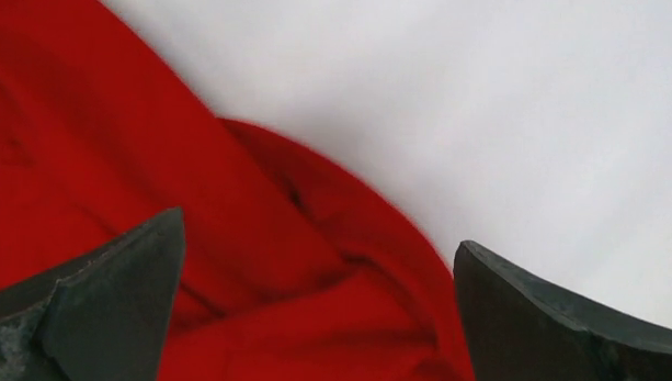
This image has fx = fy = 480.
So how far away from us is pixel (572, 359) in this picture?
8 cm
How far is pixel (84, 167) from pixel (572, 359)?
27 cm
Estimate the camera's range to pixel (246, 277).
28 cm
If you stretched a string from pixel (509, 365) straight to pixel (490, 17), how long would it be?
27 cm
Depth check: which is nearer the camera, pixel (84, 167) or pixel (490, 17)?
Pixel (84, 167)
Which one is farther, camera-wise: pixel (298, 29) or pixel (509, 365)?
Pixel (298, 29)
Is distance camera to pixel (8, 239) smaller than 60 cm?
Yes
